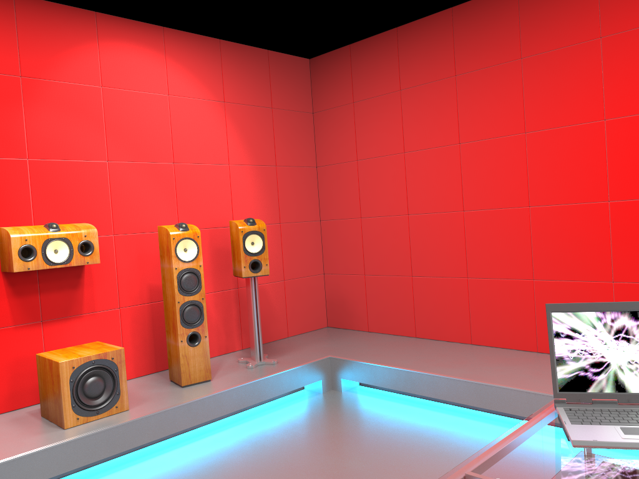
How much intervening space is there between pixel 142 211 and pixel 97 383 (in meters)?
1.32

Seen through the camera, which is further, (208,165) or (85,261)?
(208,165)

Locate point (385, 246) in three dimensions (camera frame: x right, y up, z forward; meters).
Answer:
(0.55, -0.06, 4.65)

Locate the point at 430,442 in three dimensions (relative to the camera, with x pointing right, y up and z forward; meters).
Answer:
(0.61, -1.11, 3.03)

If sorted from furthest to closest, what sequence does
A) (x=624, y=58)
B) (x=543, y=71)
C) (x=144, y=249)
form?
(x=144, y=249) > (x=543, y=71) > (x=624, y=58)

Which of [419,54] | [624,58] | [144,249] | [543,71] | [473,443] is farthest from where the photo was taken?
[419,54]

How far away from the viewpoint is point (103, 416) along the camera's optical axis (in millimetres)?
3051

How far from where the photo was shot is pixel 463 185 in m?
4.10

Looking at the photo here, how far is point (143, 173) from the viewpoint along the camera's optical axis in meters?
3.92

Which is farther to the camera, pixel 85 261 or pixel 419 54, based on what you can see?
pixel 419 54

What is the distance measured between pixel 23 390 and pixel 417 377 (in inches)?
95.1

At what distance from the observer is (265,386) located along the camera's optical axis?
11.9 feet

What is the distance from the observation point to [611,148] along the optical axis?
3.37m

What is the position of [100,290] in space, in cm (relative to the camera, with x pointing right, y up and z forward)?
(-146, -34, 367)

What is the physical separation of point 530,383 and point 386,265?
1749 mm

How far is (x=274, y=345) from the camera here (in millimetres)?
4558

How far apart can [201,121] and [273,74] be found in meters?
0.90

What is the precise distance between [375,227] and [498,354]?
1.48 metres

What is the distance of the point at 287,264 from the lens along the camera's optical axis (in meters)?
4.87

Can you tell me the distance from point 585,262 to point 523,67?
136 cm

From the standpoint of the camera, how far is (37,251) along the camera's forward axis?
10.5 feet

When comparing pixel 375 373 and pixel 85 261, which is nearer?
pixel 85 261

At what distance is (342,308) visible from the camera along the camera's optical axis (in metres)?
5.05
